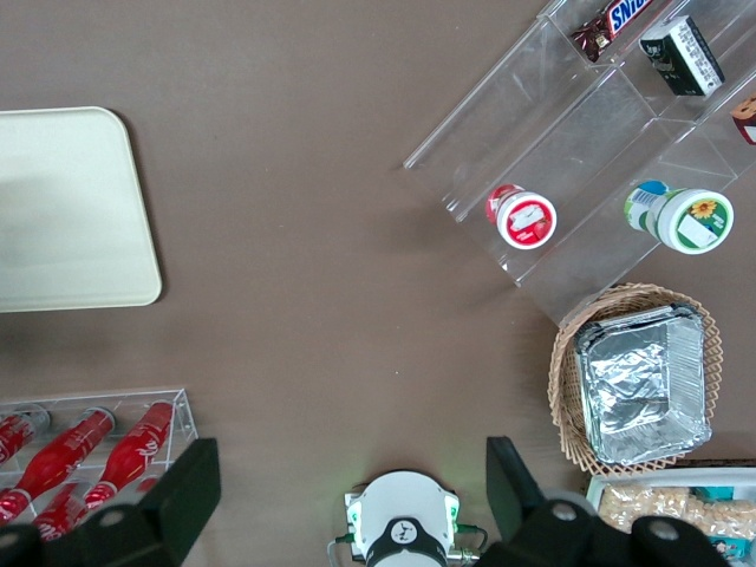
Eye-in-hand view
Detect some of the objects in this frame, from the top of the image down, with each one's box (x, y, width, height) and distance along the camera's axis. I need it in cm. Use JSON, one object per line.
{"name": "clear plastic shelf", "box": [404, 0, 352, 324], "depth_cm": 57.0}
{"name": "white plastic container", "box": [485, 184, 71, 66], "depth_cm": 42.8}
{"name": "wicker basket", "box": [548, 284, 175, 191], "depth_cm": 66.5}
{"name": "foil-wrapped package", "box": [575, 302, 136, 163], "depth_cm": 60.6}

